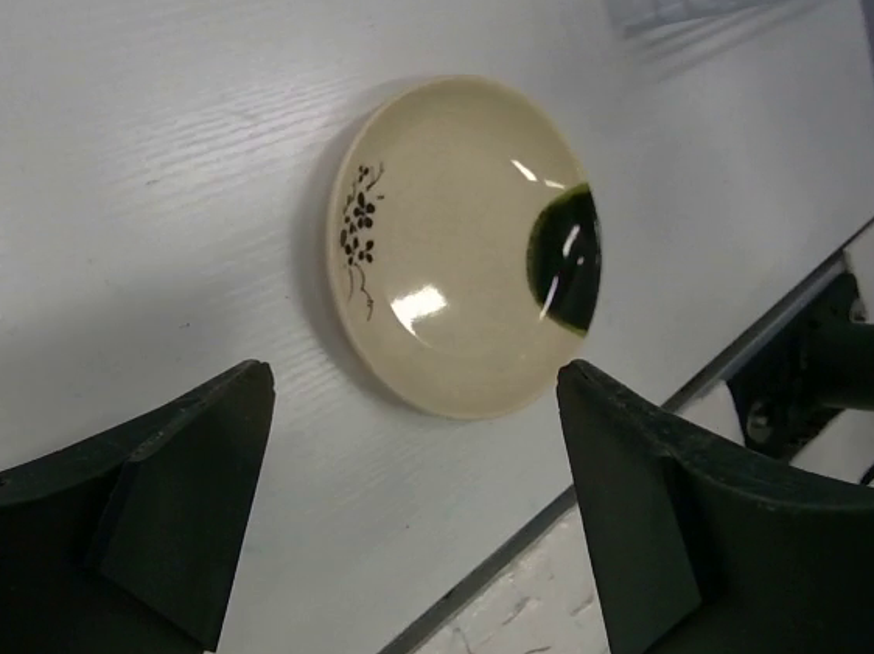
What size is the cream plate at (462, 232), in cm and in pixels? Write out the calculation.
Actual span ≈ 15.0 cm
Opposite edges: (463, 76), (463, 418)
Apparent span = 418 - 76 = 342 px
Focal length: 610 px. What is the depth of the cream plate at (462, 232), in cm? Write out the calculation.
Depth = focal length · actual span / apparent span = 610 · 15.0 / 342 = 26.8 cm
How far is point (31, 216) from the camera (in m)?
0.19
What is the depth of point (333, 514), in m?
0.24
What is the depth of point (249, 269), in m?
0.23
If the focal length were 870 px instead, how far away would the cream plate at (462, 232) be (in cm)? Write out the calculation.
Depth = focal length · actual span / apparent span = 870 · 15.0 / 342 = 38.2 cm
